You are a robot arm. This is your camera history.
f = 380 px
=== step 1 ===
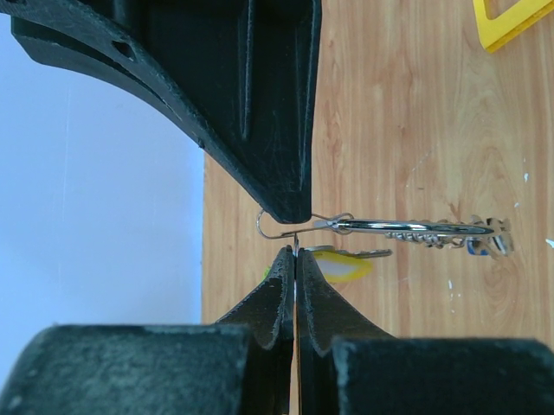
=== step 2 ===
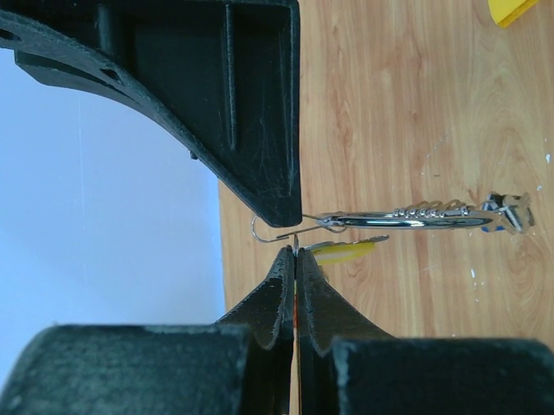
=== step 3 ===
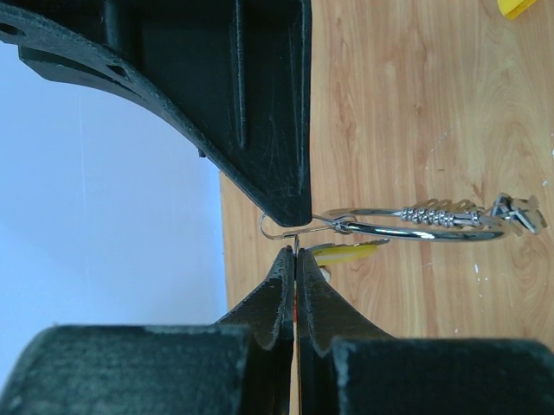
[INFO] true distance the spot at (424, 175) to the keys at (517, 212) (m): 0.101
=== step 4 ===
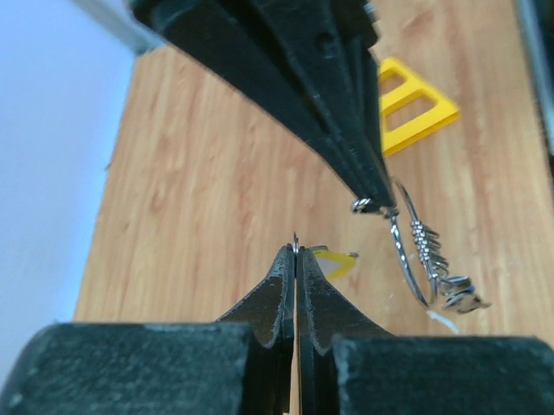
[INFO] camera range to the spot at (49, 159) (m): 0.679
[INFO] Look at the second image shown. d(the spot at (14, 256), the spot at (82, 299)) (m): 0.116
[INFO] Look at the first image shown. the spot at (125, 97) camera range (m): 0.690
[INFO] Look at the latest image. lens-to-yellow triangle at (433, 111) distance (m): 0.423
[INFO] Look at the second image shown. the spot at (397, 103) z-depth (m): 0.423
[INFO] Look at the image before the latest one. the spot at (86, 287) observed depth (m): 0.619
